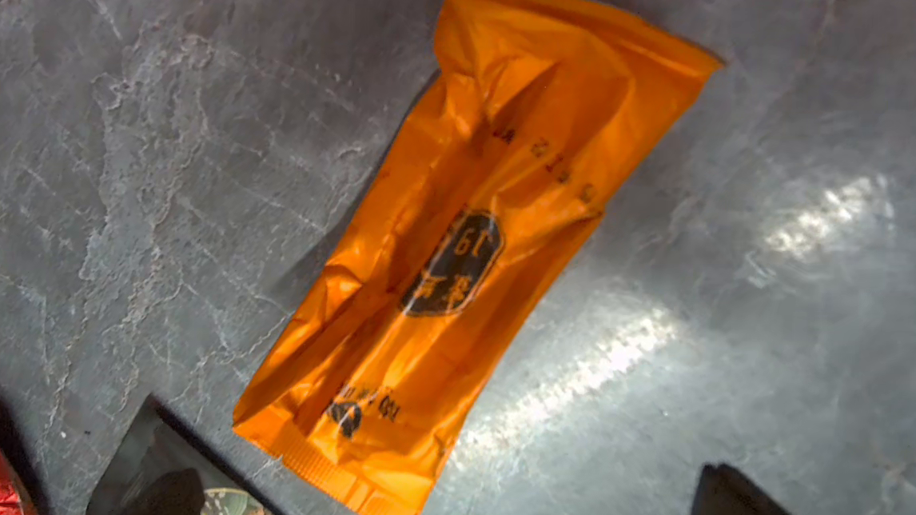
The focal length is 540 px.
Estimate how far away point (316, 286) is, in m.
0.15
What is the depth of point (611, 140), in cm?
10.1
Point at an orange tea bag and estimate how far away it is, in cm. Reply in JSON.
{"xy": [564, 84], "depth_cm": 10.6}
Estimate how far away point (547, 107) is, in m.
0.11
